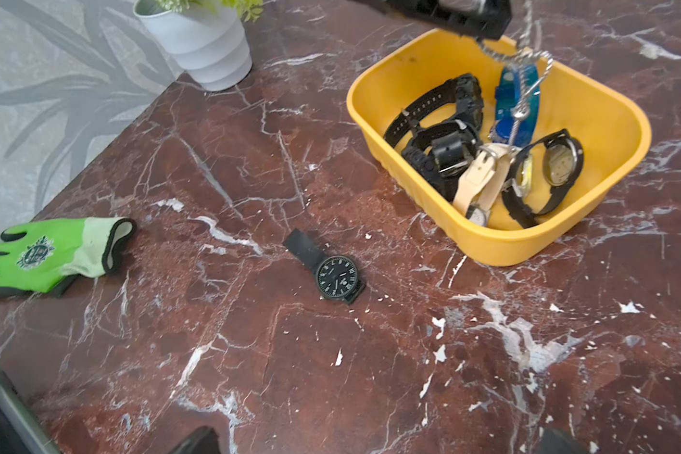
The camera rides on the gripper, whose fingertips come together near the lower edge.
Prompt: Could you tell me the side and height adjustment to line the gripper up with the chunky black watch at x=464, y=93 in millimetres? Positive means right and down.
Response: 82, -79

Prompt: Could you tell me the side and height adjustment to line the gripper up with the storage box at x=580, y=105 in millimetres? Positive means right and down.
Response: 173, -72

